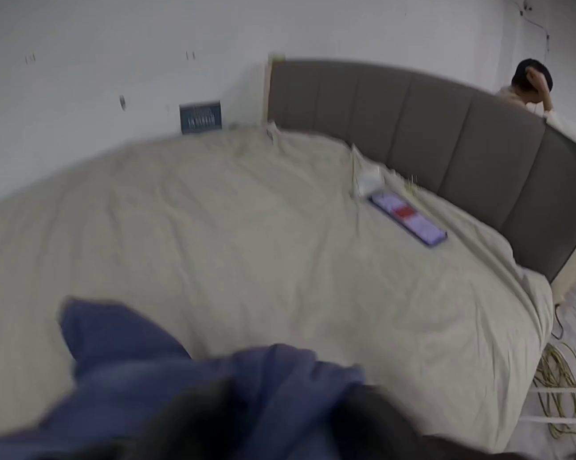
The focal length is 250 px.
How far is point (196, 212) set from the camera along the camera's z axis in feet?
1.399

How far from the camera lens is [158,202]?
17.36 inches

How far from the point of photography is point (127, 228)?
37.2 cm

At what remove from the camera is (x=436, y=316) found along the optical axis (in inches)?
12.07

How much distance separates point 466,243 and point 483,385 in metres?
0.286

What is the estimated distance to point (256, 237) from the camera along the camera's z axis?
388mm

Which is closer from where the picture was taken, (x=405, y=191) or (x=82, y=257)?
(x=82, y=257)

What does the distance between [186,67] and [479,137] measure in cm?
94.0

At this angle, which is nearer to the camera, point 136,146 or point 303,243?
point 303,243

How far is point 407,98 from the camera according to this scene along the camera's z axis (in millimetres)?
503

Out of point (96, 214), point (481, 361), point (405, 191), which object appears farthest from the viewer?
point (405, 191)

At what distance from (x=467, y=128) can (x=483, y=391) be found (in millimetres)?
474

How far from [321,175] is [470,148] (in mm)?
342

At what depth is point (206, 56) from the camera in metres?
0.797

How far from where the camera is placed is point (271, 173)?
0.570 meters

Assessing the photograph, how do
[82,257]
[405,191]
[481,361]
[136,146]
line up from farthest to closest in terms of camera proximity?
[136,146], [405,191], [82,257], [481,361]

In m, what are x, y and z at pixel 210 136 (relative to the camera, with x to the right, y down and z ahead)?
(-0.259, -0.327, 0.808)

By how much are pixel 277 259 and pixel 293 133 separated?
57.5 cm

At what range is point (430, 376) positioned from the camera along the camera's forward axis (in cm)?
23.4

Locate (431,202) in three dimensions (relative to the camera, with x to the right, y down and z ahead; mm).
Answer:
(314, -68, 499)

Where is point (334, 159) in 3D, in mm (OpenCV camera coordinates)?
(123, -192, 660)

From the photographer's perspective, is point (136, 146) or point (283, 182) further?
point (136, 146)

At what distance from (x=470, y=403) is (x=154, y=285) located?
433 millimetres
